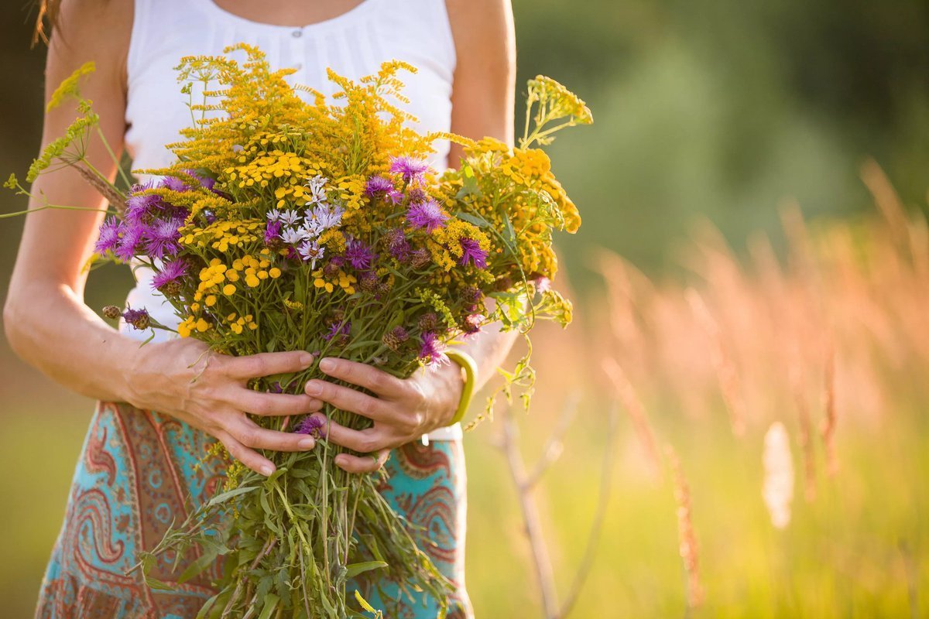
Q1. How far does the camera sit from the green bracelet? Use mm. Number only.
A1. 1182

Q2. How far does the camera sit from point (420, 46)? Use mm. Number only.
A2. 1262

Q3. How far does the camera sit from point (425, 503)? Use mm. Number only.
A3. 1215

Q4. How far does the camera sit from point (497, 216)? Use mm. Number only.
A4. 1067

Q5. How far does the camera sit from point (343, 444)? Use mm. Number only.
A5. 1070

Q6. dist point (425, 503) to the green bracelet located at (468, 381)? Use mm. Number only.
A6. 127

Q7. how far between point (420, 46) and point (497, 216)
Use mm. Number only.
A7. 275

